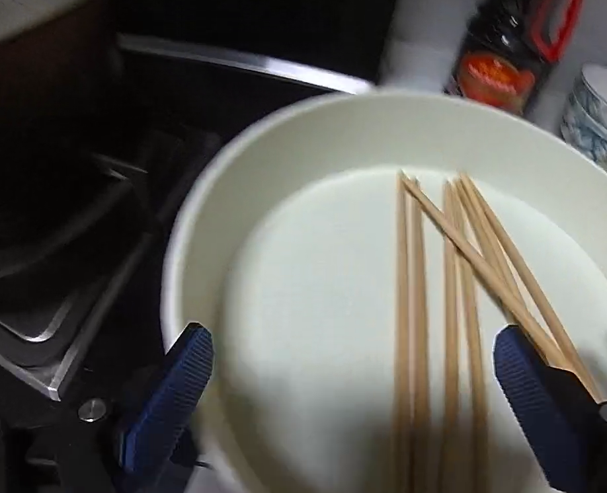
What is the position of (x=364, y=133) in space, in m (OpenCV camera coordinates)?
(0.038, -0.073, 0.252)

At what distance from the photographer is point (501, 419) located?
0.171 metres

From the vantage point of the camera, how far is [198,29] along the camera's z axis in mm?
402

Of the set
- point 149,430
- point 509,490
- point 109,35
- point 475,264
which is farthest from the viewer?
point 475,264

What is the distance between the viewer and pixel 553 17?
269 millimetres

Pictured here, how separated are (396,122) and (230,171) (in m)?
0.125

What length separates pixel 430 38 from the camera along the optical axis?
1.360 feet

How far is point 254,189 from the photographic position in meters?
0.215

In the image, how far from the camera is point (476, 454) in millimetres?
159

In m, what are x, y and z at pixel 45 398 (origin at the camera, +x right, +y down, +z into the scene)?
(-0.142, 0.083, 0.177)

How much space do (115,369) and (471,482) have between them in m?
0.184

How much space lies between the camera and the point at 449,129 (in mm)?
259

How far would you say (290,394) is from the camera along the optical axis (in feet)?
0.568

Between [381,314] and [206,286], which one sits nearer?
[206,286]

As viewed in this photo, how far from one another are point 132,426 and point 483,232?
0.233 m

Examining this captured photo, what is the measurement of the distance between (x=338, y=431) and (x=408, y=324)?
68 mm

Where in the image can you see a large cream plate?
[302,149]

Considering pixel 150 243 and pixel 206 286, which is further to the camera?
pixel 150 243
